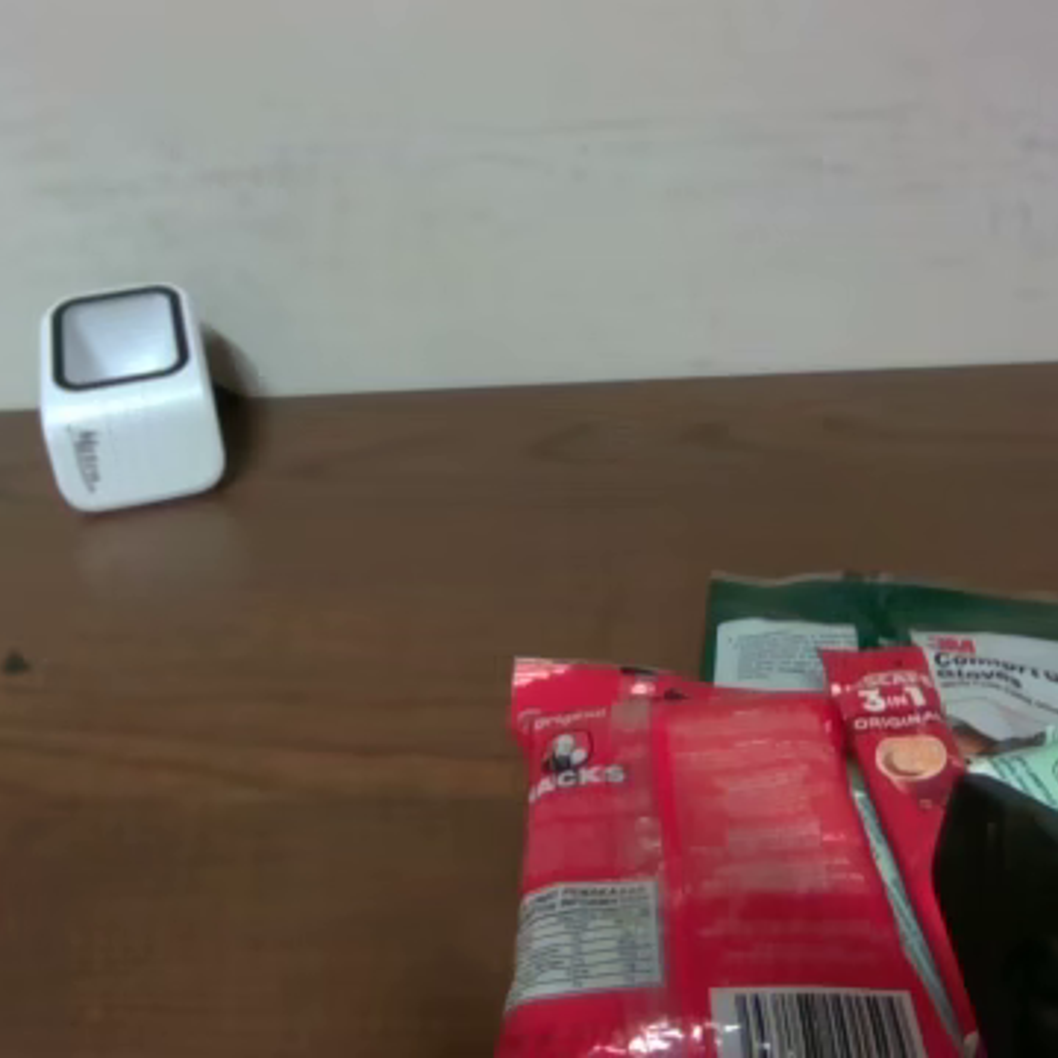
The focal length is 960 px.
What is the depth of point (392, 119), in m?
0.530
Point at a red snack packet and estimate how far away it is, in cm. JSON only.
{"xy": [889, 700], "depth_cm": 27.9}
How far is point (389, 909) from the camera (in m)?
0.288
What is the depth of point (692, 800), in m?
0.264
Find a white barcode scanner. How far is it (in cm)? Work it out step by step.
Pixel: (130, 409)
Endpoints: (42, 412), (210, 382)
Size in pixels = √((210 - 42)² + (412 - 382)²) = 171 px
True size ≈ 8.5 cm
Distance from the camera = focal length × true size / size in pixels = 960 × 8.5 / 171 = 47.7 cm
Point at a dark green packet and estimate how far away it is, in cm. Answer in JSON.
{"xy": [1018, 662], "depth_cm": 33.2}
